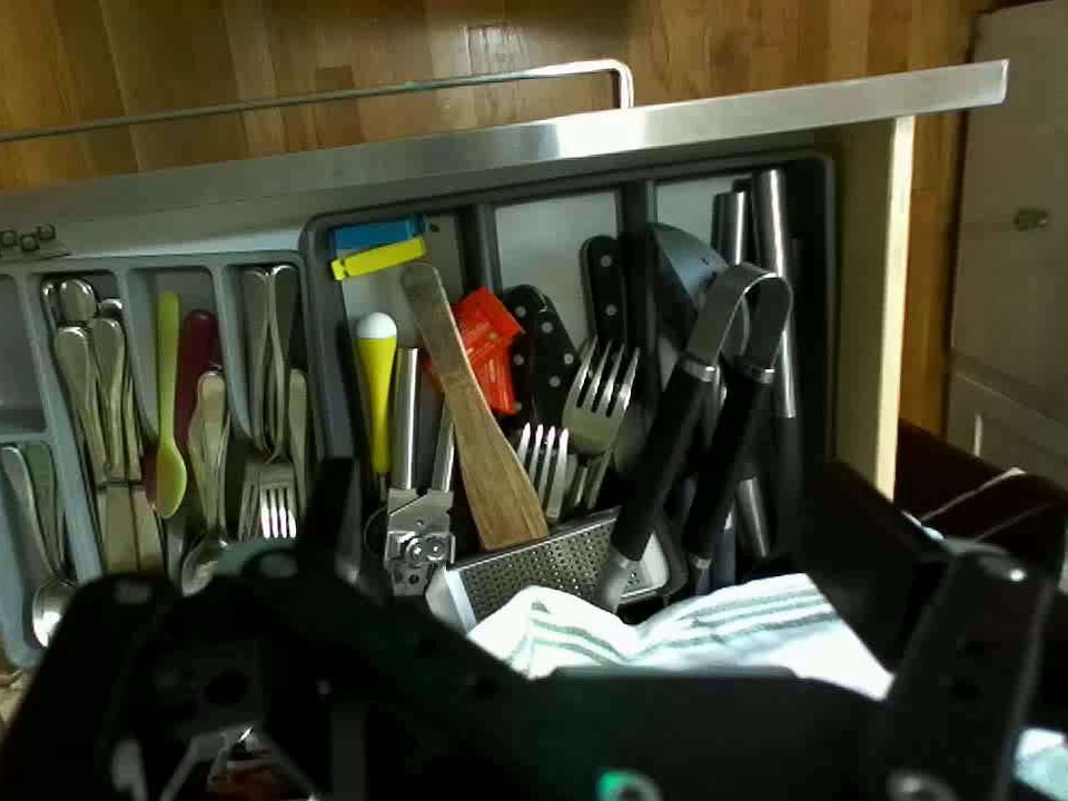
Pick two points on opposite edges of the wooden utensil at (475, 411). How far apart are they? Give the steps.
Real size ≈ 20.0 cm
Edge pixels: (431, 265), (516, 543)
Size in pixels = √((516 - 431)² + (543 - 265)²) = 291 px
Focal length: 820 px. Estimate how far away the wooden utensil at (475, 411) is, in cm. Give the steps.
Distance from the camera = focal length · real size / size in pixels = 820 · 20.0 / 291 = 56.4 cm
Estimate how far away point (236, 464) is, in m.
0.59
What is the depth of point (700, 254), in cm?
50.3
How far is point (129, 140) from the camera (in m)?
1.22
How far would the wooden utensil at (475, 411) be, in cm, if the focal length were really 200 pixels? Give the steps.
Distance from the camera = focal length · real size / size in pixels = 200 · 20.0 / 291 = 13.7 cm
